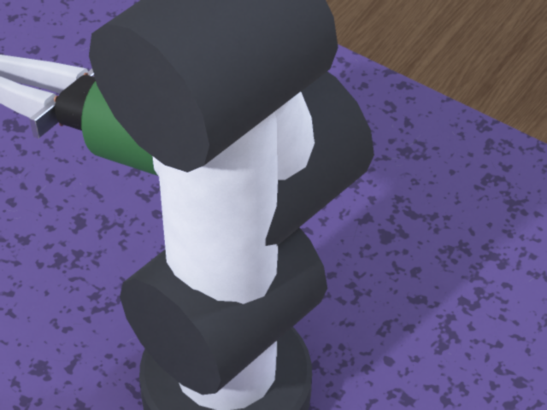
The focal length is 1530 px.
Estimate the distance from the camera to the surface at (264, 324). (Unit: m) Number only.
1.0
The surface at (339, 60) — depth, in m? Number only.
1.4
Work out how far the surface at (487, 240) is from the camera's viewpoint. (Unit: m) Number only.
1.3
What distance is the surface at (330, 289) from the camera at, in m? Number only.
1.2
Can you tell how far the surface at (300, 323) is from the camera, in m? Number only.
1.2
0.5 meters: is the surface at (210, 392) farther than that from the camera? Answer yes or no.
Yes
